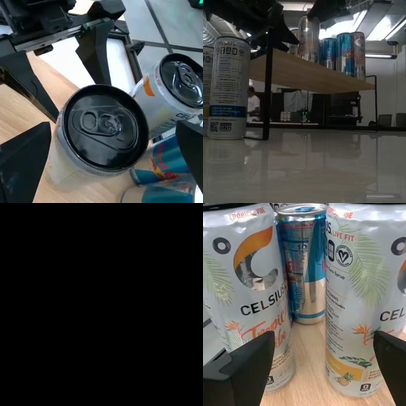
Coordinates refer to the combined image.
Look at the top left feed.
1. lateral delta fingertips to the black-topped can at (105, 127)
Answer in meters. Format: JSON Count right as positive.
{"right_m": -0.005}
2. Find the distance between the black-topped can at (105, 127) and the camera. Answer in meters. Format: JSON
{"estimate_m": 0.109}
